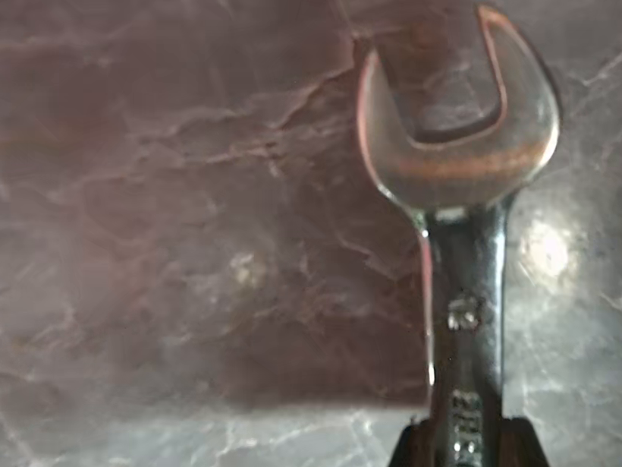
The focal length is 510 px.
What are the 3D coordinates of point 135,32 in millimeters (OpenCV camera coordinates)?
(-25, -29, 85)

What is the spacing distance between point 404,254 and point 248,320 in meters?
0.031

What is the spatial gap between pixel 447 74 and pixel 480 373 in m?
0.048

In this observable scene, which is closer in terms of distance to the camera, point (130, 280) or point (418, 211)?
point (418, 211)

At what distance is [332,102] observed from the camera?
3.31 inches

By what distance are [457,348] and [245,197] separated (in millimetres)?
43

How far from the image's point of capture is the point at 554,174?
0.271 ft

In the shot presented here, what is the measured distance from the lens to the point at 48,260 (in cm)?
10.5

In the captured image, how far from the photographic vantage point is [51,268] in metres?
0.105

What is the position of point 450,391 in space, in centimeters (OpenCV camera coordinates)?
(2.4, 2.5, 8.9)

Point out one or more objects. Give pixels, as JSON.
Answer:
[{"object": "small silver open-end wrench", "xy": [460, 174]}]

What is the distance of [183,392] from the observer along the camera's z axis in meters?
0.114

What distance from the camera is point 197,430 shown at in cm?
11.7

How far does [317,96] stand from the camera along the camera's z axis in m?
0.084

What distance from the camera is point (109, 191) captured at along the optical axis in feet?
0.319

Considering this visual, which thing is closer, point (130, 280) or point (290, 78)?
point (290, 78)

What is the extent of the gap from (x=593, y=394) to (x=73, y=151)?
106mm
